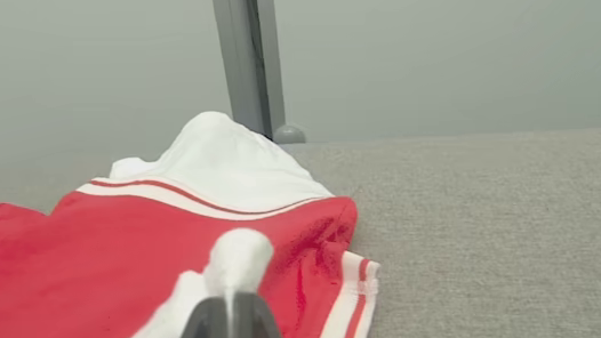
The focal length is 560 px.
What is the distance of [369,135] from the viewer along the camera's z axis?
0.725m

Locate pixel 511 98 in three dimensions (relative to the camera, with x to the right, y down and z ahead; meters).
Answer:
(0.229, -0.074, 0.684)

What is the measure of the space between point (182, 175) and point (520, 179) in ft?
0.595

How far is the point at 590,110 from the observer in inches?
26.82

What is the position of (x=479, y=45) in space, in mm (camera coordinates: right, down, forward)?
(186, -129, 661)

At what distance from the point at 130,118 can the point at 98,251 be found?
529 millimetres

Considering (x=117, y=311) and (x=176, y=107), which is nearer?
(x=117, y=311)

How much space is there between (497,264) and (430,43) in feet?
1.491

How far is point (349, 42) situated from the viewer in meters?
0.674

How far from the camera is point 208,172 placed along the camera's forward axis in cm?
31.6

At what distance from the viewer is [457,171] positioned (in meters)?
0.335

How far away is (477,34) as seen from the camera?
65.5 cm

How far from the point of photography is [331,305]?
0.222 m

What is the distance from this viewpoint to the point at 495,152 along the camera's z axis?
0.356 m

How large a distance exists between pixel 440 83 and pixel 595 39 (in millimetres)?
153

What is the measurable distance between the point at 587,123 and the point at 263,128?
37.4 centimetres

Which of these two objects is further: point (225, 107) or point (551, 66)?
point (225, 107)

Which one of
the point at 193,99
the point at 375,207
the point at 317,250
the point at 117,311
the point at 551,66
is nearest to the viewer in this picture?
the point at 117,311

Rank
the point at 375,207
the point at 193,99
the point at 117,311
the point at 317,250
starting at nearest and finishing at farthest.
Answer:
the point at 117,311, the point at 317,250, the point at 375,207, the point at 193,99

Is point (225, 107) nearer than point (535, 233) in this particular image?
No

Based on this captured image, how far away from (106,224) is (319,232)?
109mm

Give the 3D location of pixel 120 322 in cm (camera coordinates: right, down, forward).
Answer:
(-7.0, 5.9, 20.7)

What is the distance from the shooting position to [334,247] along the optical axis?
9.66 inches
